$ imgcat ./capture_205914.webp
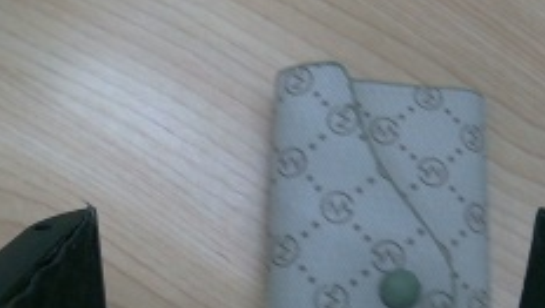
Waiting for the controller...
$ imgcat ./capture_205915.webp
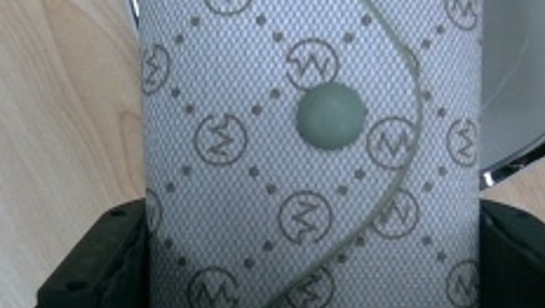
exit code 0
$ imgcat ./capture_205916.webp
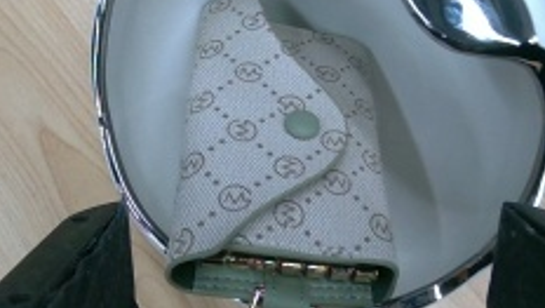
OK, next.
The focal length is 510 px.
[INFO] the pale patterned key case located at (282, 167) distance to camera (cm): 14
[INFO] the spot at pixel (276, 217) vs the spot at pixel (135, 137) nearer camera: spot at pixel (276, 217)
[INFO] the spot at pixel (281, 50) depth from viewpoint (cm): 17
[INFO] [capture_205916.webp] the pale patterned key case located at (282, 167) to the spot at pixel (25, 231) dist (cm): 13
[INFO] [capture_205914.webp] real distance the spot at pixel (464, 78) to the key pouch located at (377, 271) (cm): 8
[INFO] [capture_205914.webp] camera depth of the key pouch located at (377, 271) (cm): 13
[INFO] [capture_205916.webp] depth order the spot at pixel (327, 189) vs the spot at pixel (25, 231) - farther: spot at pixel (25, 231)
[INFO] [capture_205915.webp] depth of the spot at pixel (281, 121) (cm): 8
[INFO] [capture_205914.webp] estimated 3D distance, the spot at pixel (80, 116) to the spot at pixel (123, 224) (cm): 4
